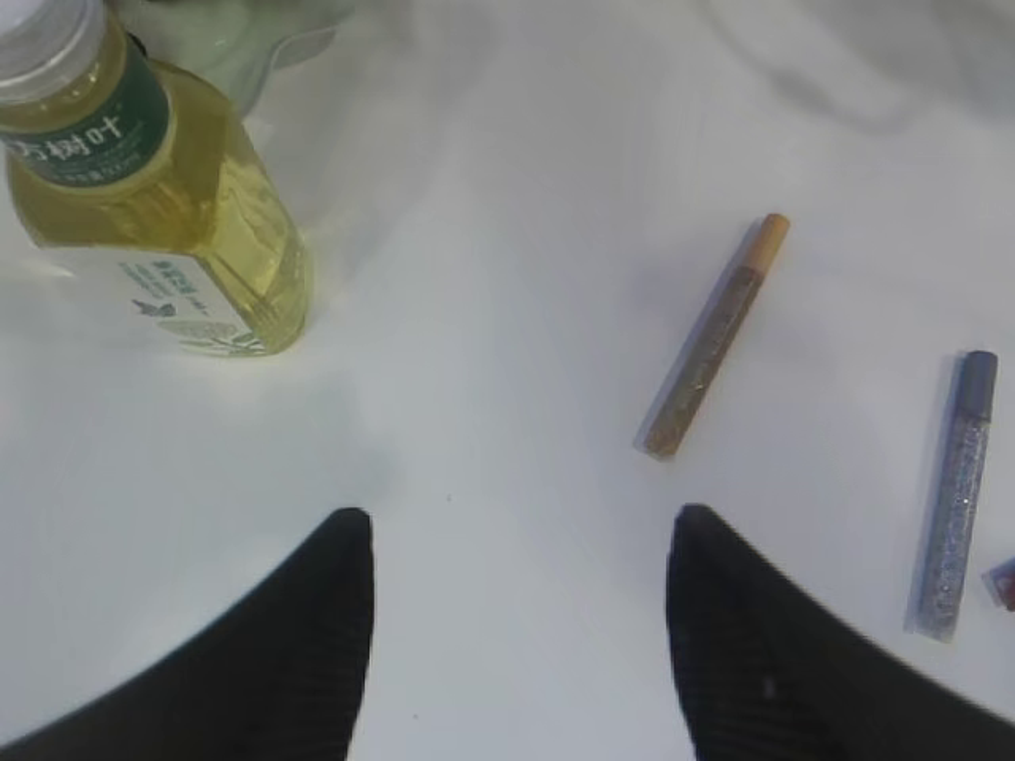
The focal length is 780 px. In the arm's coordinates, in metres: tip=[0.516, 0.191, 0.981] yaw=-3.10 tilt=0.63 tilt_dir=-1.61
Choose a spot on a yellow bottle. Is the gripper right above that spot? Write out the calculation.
Yellow bottle: at (159, 214)
Spot straight below the gripper: (483, 557)
Offset right in the image ≈ -0.097 m
Offset up in the image ≈ 0.094 m
Image right, in the arm's axes = (cos(yaw), sin(yaw)) = (cos(-3.10), sin(-3.10)) = (-0.999, -0.042)
Image up, in the arm's axes = (-sin(yaw), cos(yaw)) = (0.042, -0.999)
Move = offset right × image right + offset up × image up = -0.097 × (-0.999, -0.042) + 0.094 × (0.042, -0.999) = (0.101, -0.090) m
Target = tip + move = (0.516, 0.191) + (0.101, -0.090) = (0.617, 0.101) m
Distance to move = √(0.101² + (-0.090)²) = 0.135 m
Lined up (within 0.02 m)? 0.135 ≥ 0.02, so no
